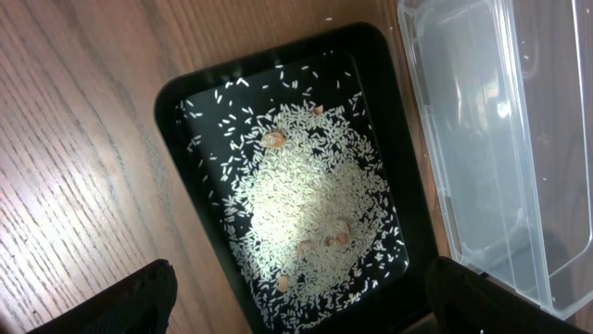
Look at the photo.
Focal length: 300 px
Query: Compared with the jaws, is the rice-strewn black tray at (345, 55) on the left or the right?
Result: right
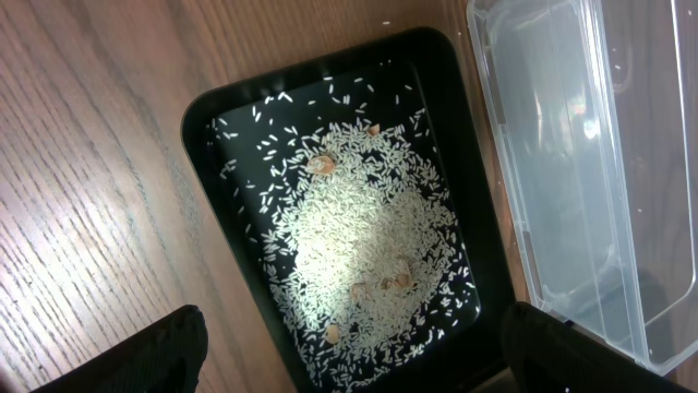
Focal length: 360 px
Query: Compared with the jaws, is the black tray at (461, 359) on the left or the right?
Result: right
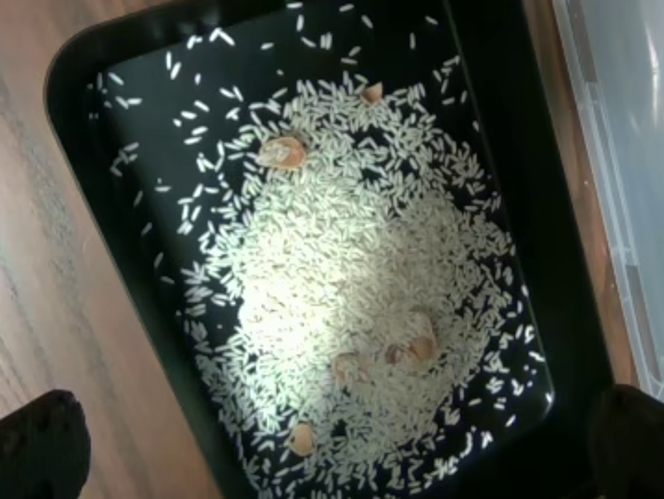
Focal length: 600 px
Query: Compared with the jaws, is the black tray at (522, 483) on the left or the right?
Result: right
